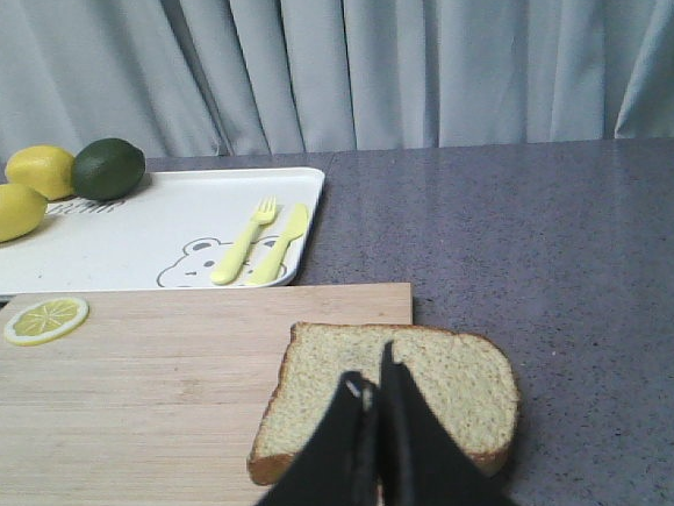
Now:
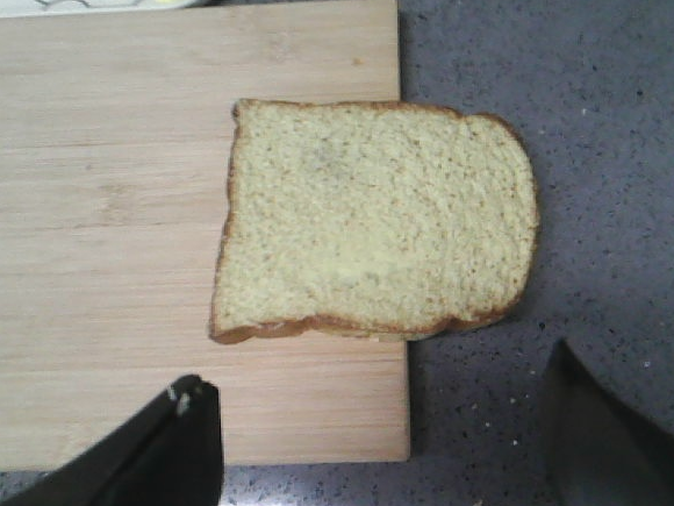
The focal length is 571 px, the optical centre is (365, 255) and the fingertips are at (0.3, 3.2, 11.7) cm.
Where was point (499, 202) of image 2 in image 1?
[486, 384]
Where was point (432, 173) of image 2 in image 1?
[435, 364]
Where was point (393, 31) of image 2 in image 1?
[408, 299]
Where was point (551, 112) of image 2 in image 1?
[529, 353]
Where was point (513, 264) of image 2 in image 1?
[500, 424]
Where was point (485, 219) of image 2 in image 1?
[476, 393]
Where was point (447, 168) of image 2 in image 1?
[446, 361]
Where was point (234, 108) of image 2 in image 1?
[292, 326]
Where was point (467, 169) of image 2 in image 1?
[461, 363]
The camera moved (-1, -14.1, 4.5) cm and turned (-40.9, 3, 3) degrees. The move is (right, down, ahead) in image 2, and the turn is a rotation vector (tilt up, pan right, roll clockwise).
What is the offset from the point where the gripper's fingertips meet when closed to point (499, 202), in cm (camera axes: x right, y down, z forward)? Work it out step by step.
Same point in image 1: (486, 384)
Lens distortion: small
Corrected for the turn = (486, 384) rotated by (40.9, -3, -3) degrees = (461, -57)
Parallax in y = -57 − 202 = -259 px
Pixels from centre = -57 − 255 = -312 px
Depth = (focal length × move down − pixels from centre × move ahead) / parallax = (571 × (-14.1) − (-312) × 4.5) / (-259) = (-8051.1 − (-1404)) / (-259) = -6647.1 / (-259) = 25.7 cm
Right of the camera = (x − centre x) × depth / focal length = (499 − 365) × 25.7 / 571 = 6.0 cm
Down from the camera = (y − centre y) × depth / focal length = (202 − 255) × 25.7 / 571 = -2.4 cm
Offset = (right, down, depth) − fingertips = (6.0, -2.4, 25.7) − (0.3, 3.2, 11.7) = (5.7, -5.6, 14.0) cm
Would the fingertips close on that exact spot? no
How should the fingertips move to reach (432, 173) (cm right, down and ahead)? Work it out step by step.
Same point in image 1: (435, 364)
Lens distortion: small
Corrected for the turn = (435, 364) rotated by (40.9, -3, -3) degrees = (405, -79)
Parallax in y = -79 − 173 = -252 px
Pixels from centre = -79 − 255 = -334 px
Depth = (focal length × move down − pixels from centre × move ahead) / parallax = (571 × (-14.1) − (-334) × 4.5) / (-252) = (-8051.1 − (-1503)) / (-252) = -6548.1 / (-252) = 26.0 cm
Right of the camera = (x − centre x) × depth / focal length = (432 − 365) × 26.0 / 571 = 3.1 cm
Down from the camera = (y − centre y) × depth / focal length = (173 − 255) × 26.0 / 571 = -3.7 cm
Offset = (right, down, depth) − fingertips = (3.1, -3.7, 26.0) − (0.3, 3.2, 11.7) = (2.8, -6.9, 14.3) cm
Would the fingertips close on that exact spot? no
